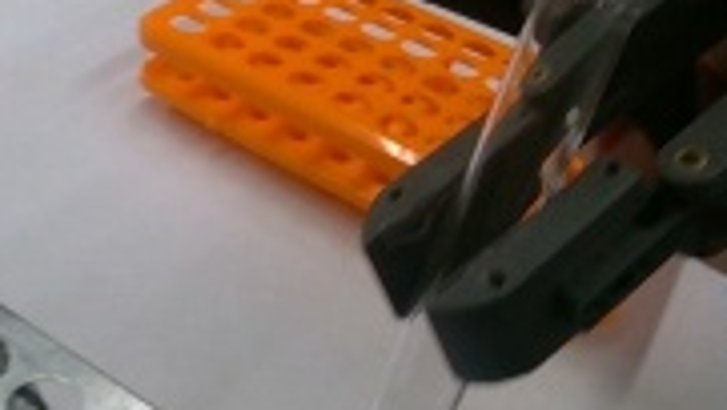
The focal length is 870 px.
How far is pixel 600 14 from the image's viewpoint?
0.13 meters

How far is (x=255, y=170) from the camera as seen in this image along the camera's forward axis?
403 millimetres

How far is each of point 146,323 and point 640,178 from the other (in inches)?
8.91

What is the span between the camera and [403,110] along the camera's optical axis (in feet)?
1.24

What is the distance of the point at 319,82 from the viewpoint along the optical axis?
385 millimetres

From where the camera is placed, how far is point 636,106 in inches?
6.95

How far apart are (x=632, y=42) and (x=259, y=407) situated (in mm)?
193

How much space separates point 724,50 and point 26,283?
252 mm

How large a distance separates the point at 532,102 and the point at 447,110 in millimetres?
251

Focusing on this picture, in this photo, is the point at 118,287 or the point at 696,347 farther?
the point at 696,347

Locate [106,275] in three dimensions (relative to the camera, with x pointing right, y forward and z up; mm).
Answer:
(-100, 333, -27)

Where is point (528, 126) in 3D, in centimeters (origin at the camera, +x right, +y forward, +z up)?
(2.5, 13.8, 1.2)

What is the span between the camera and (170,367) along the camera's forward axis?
30.9cm

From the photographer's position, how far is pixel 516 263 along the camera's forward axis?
0.14 meters

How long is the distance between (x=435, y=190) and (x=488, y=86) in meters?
0.26

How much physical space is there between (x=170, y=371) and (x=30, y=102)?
172mm

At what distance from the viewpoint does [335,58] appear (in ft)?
1.32

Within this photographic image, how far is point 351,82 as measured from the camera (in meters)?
0.39

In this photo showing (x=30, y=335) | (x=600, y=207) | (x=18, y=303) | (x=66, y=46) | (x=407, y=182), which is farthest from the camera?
(x=66, y=46)

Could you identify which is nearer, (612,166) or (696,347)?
(612,166)

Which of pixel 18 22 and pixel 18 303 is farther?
pixel 18 22

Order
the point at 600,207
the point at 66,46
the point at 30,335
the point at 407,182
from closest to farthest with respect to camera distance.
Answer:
the point at 600,207, the point at 407,182, the point at 30,335, the point at 66,46

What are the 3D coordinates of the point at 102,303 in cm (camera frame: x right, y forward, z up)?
(-9.9, 32.3, -3.7)
